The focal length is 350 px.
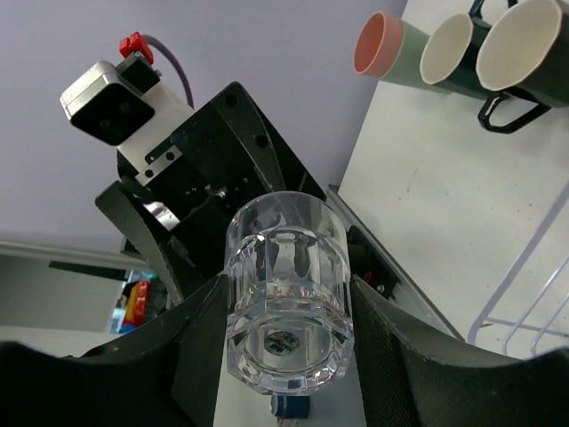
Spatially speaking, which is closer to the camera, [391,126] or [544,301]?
[544,301]

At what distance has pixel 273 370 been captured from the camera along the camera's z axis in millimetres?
126

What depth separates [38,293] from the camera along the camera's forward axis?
2.913m

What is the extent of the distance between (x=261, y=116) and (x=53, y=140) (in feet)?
2.282

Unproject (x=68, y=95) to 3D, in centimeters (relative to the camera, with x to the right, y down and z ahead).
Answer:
(-13.4, -7.4, 20.7)

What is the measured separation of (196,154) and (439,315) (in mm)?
431

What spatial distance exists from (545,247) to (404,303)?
0.246 meters

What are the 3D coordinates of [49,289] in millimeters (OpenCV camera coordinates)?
(-2067, 601, 2946)

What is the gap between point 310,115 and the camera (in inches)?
32.61

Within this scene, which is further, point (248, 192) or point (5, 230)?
point (5, 230)

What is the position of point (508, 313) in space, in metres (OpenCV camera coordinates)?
(0.252, 0.110, 0.402)

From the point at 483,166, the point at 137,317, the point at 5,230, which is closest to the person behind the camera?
the point at 483,166

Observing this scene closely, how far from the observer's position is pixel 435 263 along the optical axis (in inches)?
20.75

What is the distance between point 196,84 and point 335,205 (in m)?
0.423

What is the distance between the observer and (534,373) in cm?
3.1

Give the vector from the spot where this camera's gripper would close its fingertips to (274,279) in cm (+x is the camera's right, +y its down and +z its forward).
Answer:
(-0.5, 0.5, -1.9)

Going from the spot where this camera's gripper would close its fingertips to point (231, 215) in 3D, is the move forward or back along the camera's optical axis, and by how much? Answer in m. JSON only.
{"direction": "forward", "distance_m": 0.107}

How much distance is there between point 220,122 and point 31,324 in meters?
3.460

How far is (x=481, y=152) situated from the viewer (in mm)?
476

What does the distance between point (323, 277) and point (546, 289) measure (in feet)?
1.116

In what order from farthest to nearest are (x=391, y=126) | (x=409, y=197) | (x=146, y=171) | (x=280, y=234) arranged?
(x=391, y=126)
(x=409, y=197)
(x=146, y=171)
(x=280, y=234)

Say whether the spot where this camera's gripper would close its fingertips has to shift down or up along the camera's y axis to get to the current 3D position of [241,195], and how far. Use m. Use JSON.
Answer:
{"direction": "up", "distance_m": 0.035}

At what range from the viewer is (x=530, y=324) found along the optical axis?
0.375 m

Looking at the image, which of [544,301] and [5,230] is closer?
[544,301]

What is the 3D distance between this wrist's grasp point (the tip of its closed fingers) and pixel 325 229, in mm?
22

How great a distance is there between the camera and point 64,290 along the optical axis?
9.780 feet

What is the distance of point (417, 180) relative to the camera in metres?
0.598
